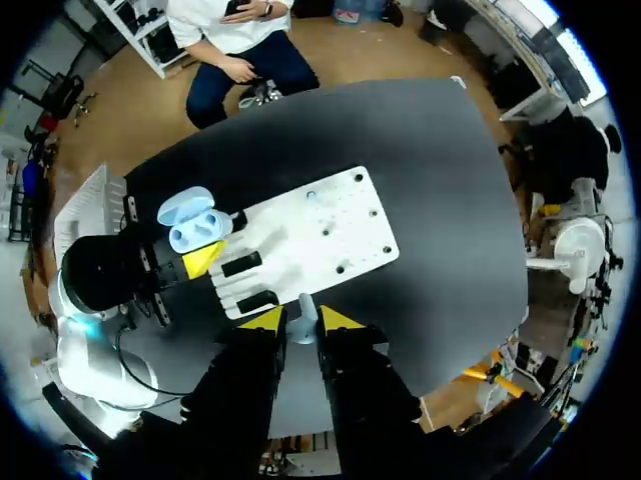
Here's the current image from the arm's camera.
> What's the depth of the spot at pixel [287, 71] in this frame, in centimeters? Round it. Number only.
62
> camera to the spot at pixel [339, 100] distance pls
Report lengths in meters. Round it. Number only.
0.34
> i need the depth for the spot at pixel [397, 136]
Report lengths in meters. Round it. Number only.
0.33
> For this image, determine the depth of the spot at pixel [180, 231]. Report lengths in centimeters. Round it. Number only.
14
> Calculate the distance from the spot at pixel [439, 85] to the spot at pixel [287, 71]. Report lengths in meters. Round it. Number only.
0.54
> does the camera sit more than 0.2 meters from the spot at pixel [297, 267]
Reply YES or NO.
YES
